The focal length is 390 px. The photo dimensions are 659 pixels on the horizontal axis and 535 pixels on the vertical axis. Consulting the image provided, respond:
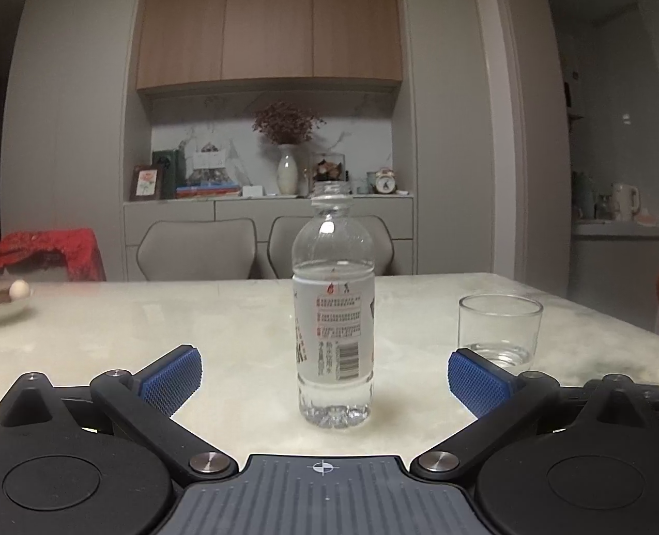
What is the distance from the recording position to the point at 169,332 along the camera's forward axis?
49.2 centimetres

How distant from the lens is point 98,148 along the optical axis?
1420 millimetres

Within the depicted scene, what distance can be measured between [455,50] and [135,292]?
1637mm

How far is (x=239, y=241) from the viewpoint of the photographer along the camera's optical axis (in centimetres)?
135.0

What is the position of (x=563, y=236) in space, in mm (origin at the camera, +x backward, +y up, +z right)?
(-1419, 125, 987)

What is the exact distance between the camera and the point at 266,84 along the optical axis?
1.674 metres

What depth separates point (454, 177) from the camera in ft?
5.249

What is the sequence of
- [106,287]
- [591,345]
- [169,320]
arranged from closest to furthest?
1. [591,345]
2. [169,320]
3. [106,287]

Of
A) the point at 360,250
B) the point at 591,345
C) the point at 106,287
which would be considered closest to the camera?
the point at 360,250

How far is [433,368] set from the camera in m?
0.371

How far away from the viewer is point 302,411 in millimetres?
278

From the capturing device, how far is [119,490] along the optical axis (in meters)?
0.049

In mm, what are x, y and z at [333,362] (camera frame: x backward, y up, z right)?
(-254, -64, 3)

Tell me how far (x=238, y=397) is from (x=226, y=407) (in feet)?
0.061

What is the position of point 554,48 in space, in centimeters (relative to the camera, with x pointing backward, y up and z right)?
(-129.8, 96.4, 100.2)

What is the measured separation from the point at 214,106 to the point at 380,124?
0.851m

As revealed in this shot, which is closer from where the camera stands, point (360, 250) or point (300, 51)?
point (360, 250)

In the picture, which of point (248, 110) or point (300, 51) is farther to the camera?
point (248, 110)

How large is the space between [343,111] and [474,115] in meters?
0.655

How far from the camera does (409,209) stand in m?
1.606

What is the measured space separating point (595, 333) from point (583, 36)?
8.423 feet

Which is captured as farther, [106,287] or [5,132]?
[5,132]

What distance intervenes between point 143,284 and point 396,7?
166.4 cm
